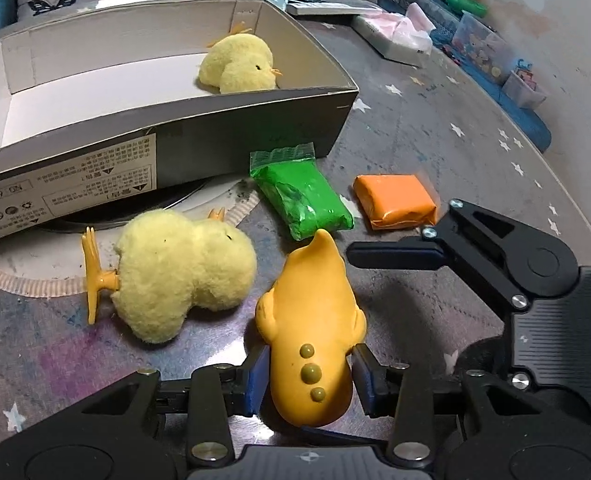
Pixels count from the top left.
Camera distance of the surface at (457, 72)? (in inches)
About 21.1 in
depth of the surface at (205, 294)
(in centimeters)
About 16.5 cm
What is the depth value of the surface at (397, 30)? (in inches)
About 16.5 in
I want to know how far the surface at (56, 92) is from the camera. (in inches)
About 9.8 in
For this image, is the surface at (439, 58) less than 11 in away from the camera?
No
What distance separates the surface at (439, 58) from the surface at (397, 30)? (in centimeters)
About 18.2 cm
